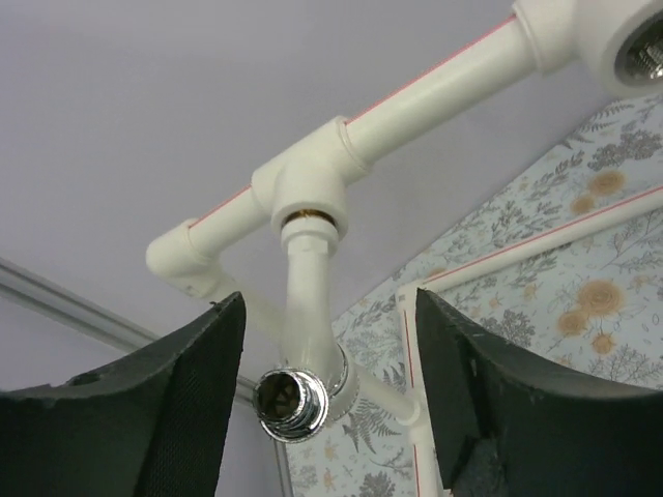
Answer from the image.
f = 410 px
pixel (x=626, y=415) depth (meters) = 0.045
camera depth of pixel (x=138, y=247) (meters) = 0.540
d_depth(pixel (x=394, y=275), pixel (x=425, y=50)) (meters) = 0.179
